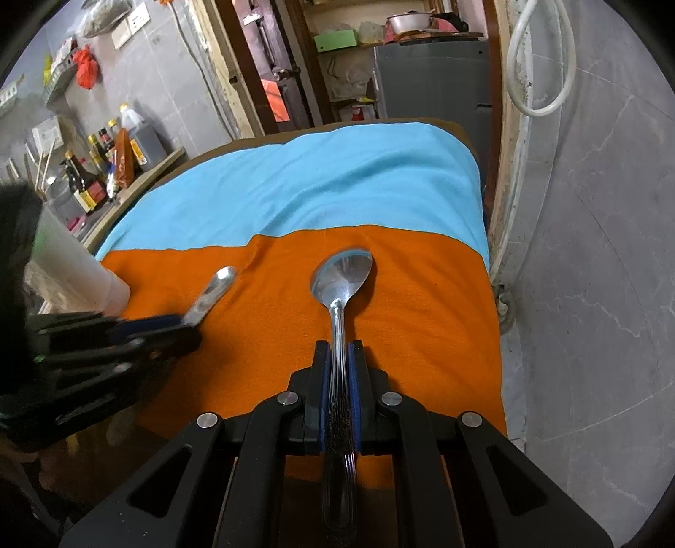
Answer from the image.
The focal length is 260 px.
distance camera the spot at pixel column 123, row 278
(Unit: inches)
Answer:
Around 8.5 inches.
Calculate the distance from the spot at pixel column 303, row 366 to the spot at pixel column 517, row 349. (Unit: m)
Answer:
Around 0.950 meters.
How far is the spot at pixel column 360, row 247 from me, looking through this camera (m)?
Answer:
Around 0.164 meters.
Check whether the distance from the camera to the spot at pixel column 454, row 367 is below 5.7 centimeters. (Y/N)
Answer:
N.
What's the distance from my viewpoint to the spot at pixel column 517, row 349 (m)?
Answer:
Around 0.752 meters.
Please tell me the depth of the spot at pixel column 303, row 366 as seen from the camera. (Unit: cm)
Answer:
Around 12.4 centimeters.
